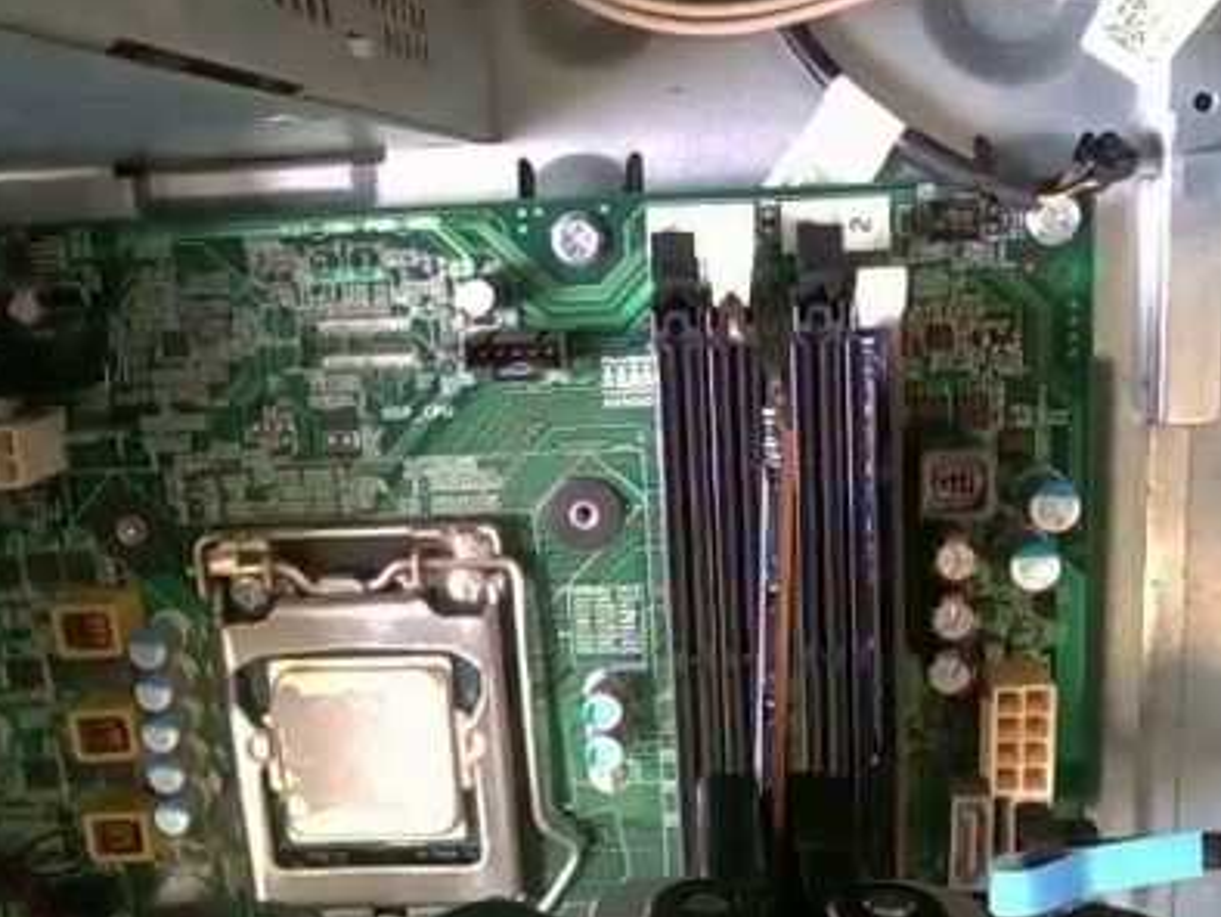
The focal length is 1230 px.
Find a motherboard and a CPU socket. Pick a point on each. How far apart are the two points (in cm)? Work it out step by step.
Motherboard: pixel (258, 593), depth ≈ 20.0 cm
CPU socket: pixel (382, 686), depth ≈ 19.8 cm
Offset in the image plane ≈ 2.5 cm
Depth offset = 20.0 - 19.8 = 0.2 cm
Straight-line distance = √(offset in the image plane² + depth offset²) = √(2.5² + 0.2²) = 2.5 cm
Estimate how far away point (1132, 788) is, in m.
0.22
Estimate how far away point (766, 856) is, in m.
0.14
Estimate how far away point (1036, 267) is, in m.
0.19
